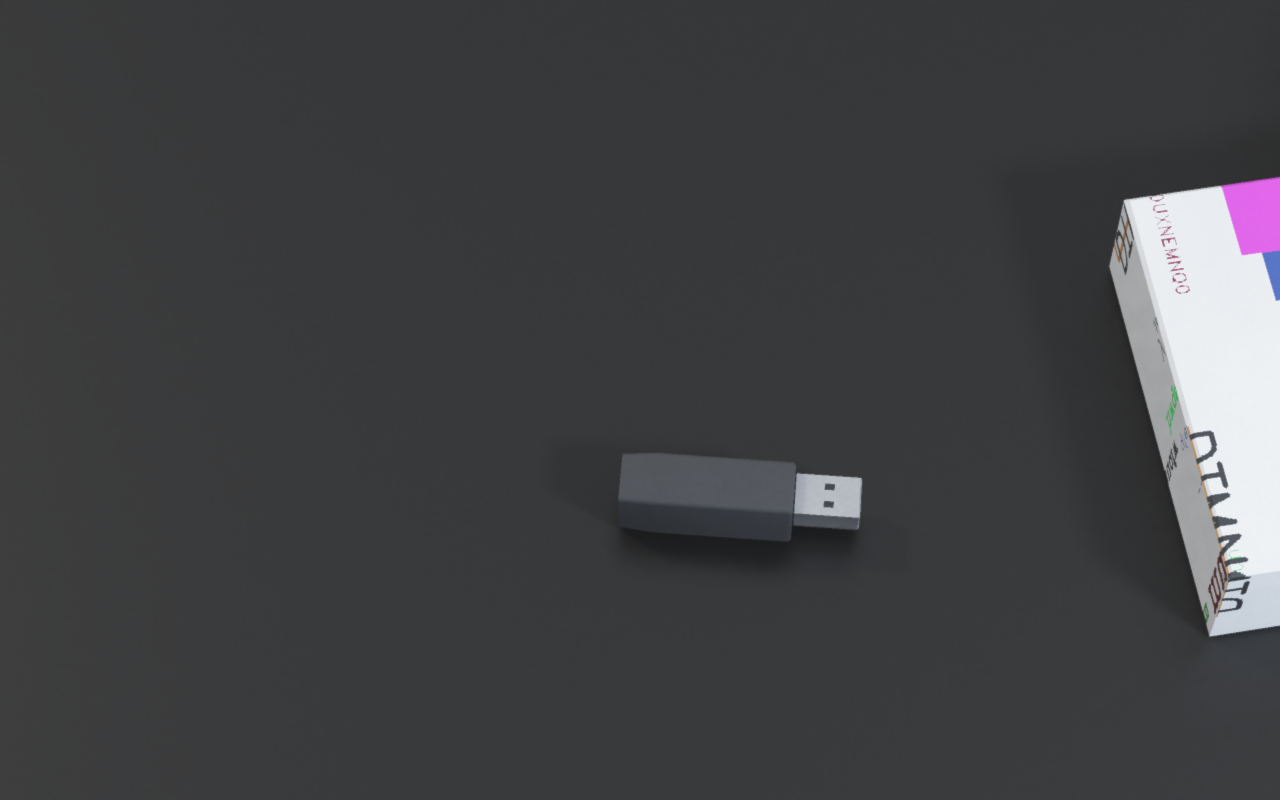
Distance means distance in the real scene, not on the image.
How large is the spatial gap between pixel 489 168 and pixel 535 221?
15 millimetres

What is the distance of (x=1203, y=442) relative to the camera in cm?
62.4

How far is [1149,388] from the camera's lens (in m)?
0.65

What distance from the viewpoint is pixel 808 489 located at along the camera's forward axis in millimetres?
637

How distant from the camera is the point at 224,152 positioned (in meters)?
0.68

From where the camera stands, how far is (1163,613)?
637 mm

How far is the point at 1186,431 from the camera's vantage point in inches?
24.71

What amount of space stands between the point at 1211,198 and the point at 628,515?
12.1cm

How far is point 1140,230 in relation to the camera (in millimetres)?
645

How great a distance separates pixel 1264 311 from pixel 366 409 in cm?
16.4

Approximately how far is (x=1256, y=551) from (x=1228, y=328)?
4.4 centimetres

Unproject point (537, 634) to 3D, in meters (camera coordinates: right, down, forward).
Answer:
(-0.018, 0.042, 0.635)

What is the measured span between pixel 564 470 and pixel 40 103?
0.13 meters

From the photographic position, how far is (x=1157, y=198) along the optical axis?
649 mm

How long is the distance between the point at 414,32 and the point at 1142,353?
15.7 cm

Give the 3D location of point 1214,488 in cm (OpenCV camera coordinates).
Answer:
(10.0, 1.5, 62.0)

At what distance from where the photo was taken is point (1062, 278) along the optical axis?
0.67 m

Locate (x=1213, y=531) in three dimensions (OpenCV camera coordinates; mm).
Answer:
(100, 23, 619)
